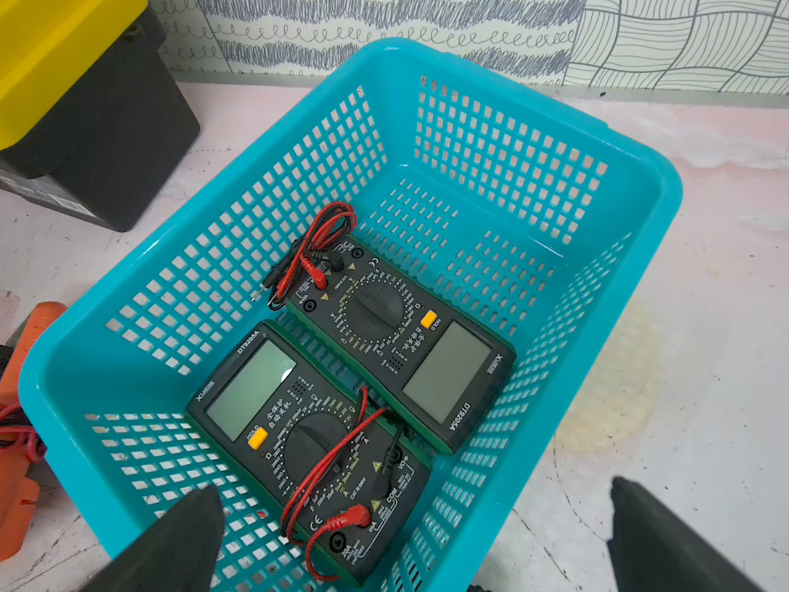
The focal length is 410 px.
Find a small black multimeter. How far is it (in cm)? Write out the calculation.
Location: (415, 345)
Edges: (327, 270), (487, 409)
Size in the image = sqrt((487 - 327)**2 + (409 - 270)**2) = 212 px
Physical size ~ 15.8 cm
Depth = focal length * physical size / size in the image = 410 * 15.8 / 212 = 30.6 cm
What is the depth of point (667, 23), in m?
0.407
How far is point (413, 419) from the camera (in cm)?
28.1
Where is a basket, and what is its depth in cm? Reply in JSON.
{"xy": [506, 198], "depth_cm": 36.5}
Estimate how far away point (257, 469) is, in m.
0.272
